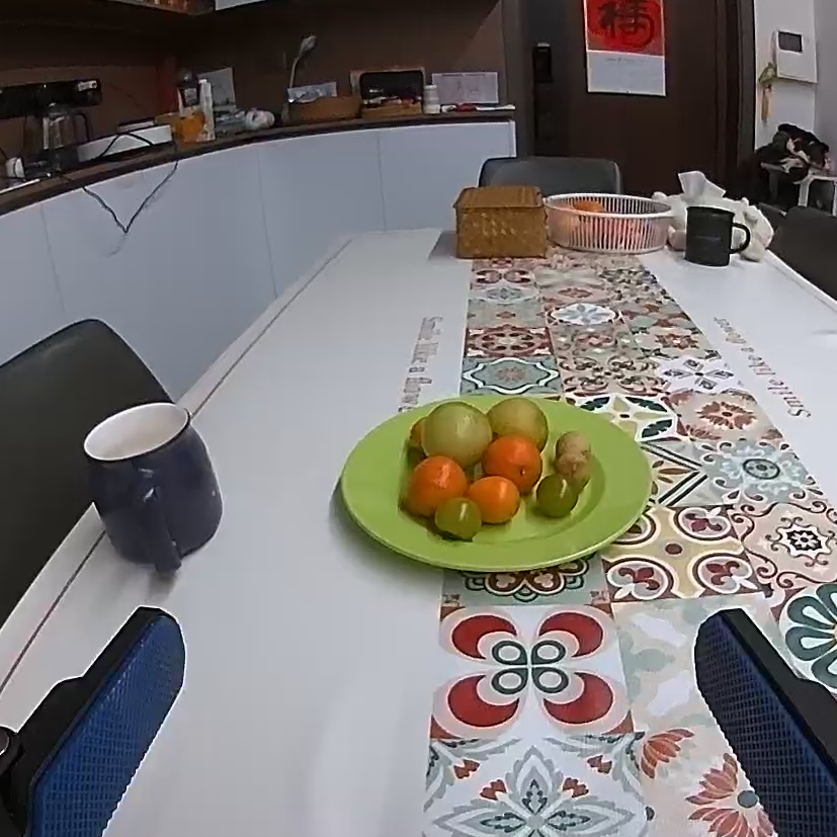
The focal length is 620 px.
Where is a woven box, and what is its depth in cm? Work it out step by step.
Location: (503, 221)
Endpoints: (456, 223), (546, 221)
Span in the image = √((546 - 456)² + (223 - 221)²) = 90 px
Actual span ≈ 15.5 cm
Depth = focal length · actual span / span in the image = 620 · 15.5 / 90 = 106.8 cm
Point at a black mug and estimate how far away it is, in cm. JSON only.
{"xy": [713, 236], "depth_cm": 96.7}
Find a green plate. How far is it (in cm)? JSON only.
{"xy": [609, 529], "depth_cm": 37.4}
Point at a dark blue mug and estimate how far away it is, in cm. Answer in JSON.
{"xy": [154, 481], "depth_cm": 36.4}
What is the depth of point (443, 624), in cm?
34.3
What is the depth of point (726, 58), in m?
2.013
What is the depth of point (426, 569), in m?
0.384
